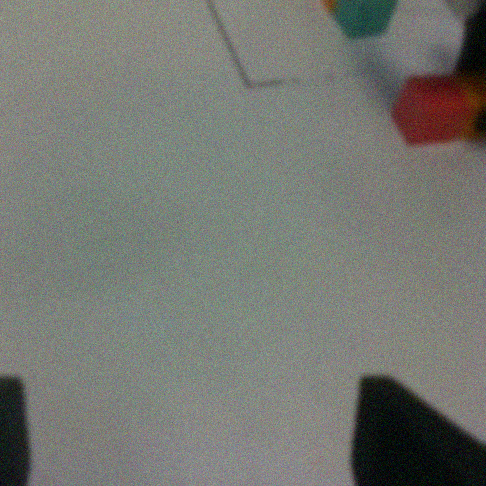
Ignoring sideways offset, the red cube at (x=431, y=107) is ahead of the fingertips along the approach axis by 36.9 centimetres.
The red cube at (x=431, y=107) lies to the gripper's right.
